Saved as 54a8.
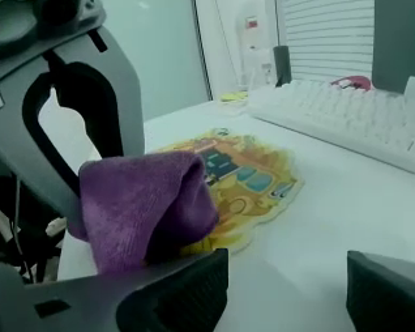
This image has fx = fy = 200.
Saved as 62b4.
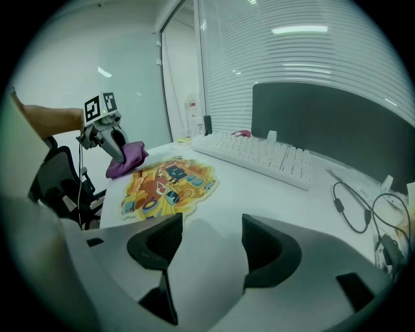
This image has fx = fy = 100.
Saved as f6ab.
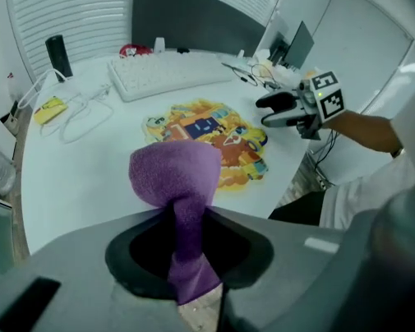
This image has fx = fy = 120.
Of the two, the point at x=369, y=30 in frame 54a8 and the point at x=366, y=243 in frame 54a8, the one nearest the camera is the point at x=366, y=243 in frame 54a8.
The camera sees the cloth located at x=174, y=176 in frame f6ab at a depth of 9.2 centimeters.
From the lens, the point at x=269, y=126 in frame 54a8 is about 28.8 centimeters away.
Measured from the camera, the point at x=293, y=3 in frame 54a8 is 46.1 centimeters away.
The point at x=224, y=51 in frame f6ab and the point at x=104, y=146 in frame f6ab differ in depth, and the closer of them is the point at x=104, y=146 in frame f6ab.
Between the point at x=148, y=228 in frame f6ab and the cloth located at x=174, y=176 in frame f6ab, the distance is 4.1 centimeters.
